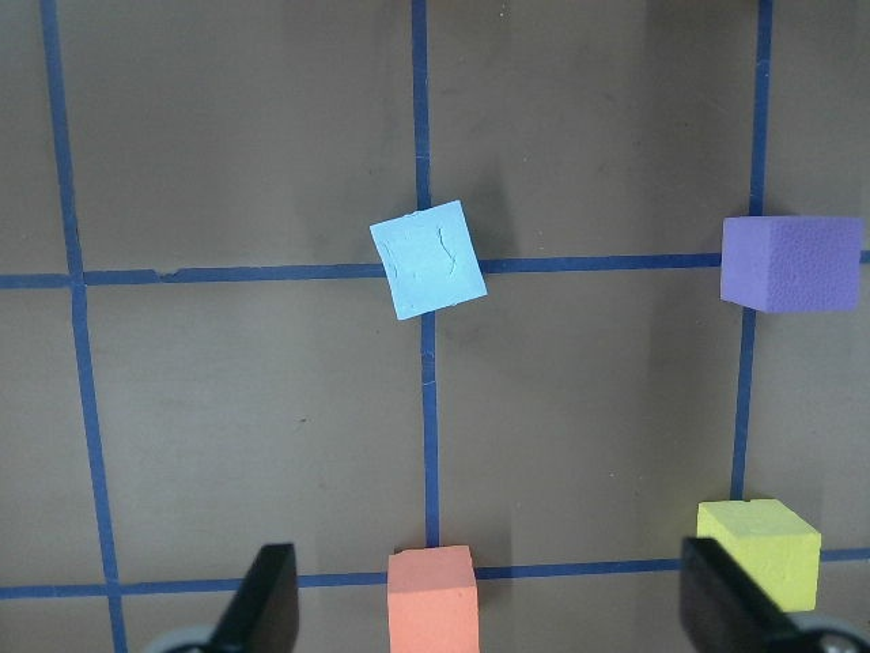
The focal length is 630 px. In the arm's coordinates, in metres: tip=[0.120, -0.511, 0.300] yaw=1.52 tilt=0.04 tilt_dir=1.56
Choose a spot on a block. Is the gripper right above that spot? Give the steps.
Block: pixel (786, 264)
Spot straight below the gripper: (438, 361)
Offset right in the image ≈ 0.215 m
Offset up in the image ≈ 0.066 m
Image right, in the arm's axes = (cos(yaw), sin(yaw)) = (cos(1.52), sin(1.52)) = (0.051, 0.999)
Image up, in the arm's axes = (-sin(yaw), cos(yaw)) = (-0.999, 0.051)
Move = offset right × image right + offset up × image up = 0.215 × (0.051, 0.999) + 0.066 × (-0.999, 0.051) = (-0.055, 0.218) m
New position = tip + move = (0.120, -0.511) + (-0.055, 0.218) = (0.065, -0.293) m
Length of the move = √((-0.055)² + 0.218²) = 0.225 m
Lined up (within 0.02 m)? 0.225 ≥ 0.02, so no
